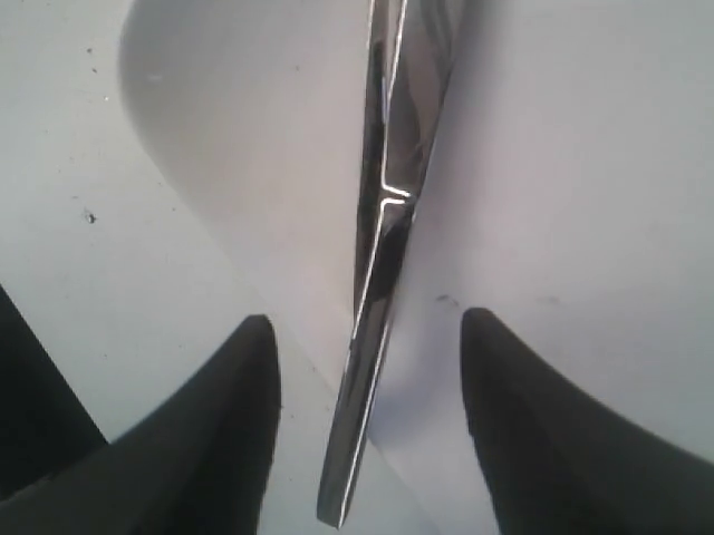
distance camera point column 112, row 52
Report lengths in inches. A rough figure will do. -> It's 8 inches away.
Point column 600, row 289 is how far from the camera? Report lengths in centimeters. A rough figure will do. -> Maybe 15 centimeters.
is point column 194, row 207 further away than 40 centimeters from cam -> nope
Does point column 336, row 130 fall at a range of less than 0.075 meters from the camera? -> nope
